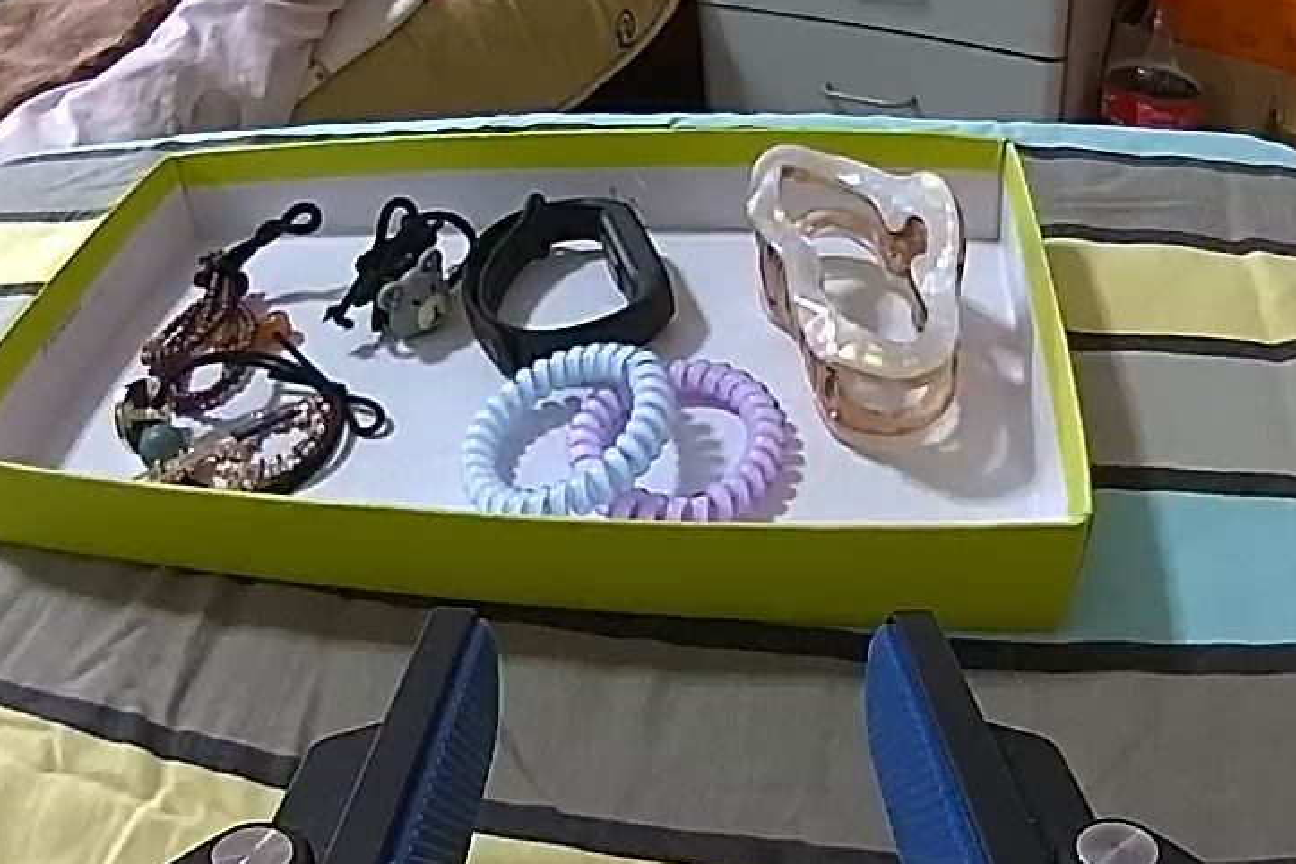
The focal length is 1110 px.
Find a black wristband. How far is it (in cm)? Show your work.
Location: (536, 226)
Edges: (465, 298), (657, 254)
Span in pixels = sqrt((657 - 465)^2 + (298 - 254)^2) = 197 px
Real span ≈ 5.4 cm
Distance from the camera = focal length * real span / span in pixels = 1110 * 5.4 / 197 = 30.4 cm
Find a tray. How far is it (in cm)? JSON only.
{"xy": [965, 526], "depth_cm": 19.6}
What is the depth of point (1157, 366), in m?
0.273
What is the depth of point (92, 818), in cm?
19.3
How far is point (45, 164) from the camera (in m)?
0.441
